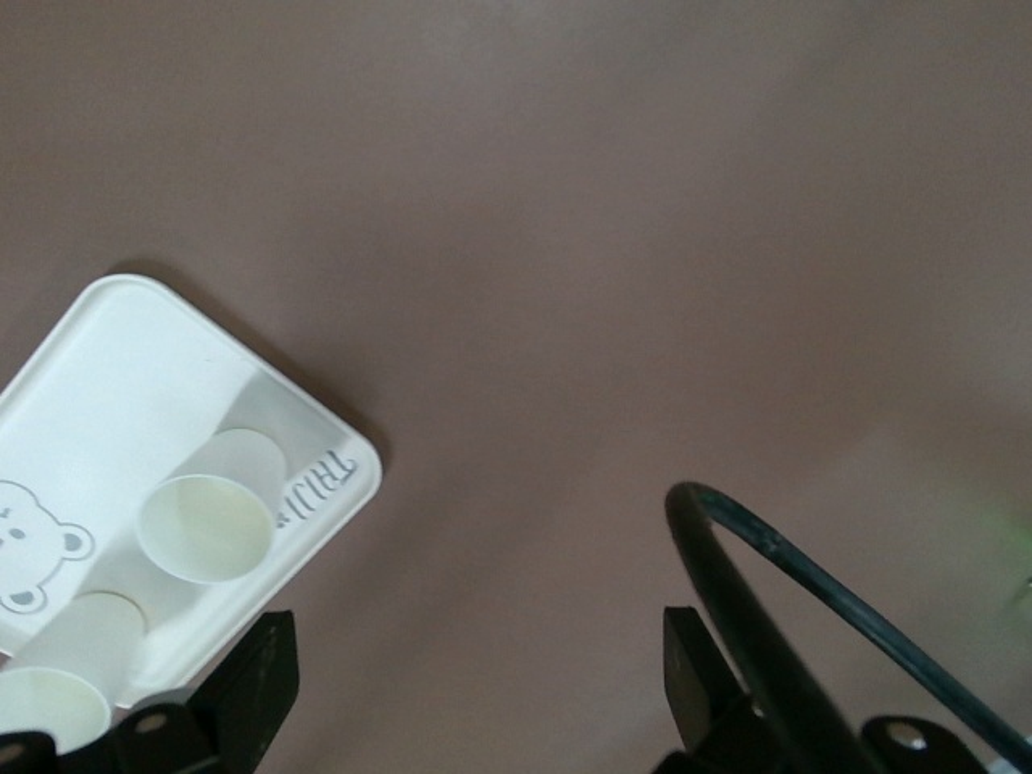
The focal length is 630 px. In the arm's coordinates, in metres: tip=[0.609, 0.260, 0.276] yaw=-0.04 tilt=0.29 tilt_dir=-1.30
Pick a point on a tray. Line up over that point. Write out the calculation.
Tray: pixel (134, 379)
Spot straight below the gripper: (460, 323)
Gap right in the picture ≈ -0.211 m
Gap up in the picture ≈ -0.027 m
Picture right, in the arm's axes = (cos(yaw), sin(yaw)) = (cos(-0.04), sin(-0.04)) = (0.999, -0.040)
Picture up, in the arm's axes = (-sin(yaw), cos(yaw)) = (0.040, 0.999)
Move = gap right * picture right + gap up * picture up = -0.211 * (0.999, -0.040) + (-0.027) * (0.040, 0.999) = (-0.212, -0.019) m
Goal = tip + move = (0.609, 0.260) + (-0.212, -0.019) = (0.397, 0.241) m
Distance to move = sqrt((-0.212)^2 + (-0.019)^2) = 0.213 m
Lined up before the move (within 0.02 m)? 0.213 >= 0.02, so no
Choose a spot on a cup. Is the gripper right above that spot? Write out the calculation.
Cup: pixel (205, 524)
Spot straight below the gripper: (460, 323)
Gap right in the picture ≈ -0.156 m
Gap up in the picture ≈ -0.096 m
Picture right, in the arm's axes = (cos(yaw), sin(yaw)) = (cos(-0.04), sin(-0.04)) = (0.999, -0.040)
Picture up, in the arm's axes = (-sin(yaw), cos(yaw)) = (0.040, 0.999)
Move = gap right * picture right + gap up * picture up = -0.156 * (0.999, -0.040) + (-0.096) * (0.040, 0.999) = (-0.160, -0.090) m
Goal = tip + move = (0.609, 0.260) + (-0.160, -0.090) = (0.449, 0.170) m
Distance to move = sqrt((-0.160)^2 + (-0.090)^2) = 0.184 m
Lined up (within 0.02 m)? 0.184 >= 0.02, so no
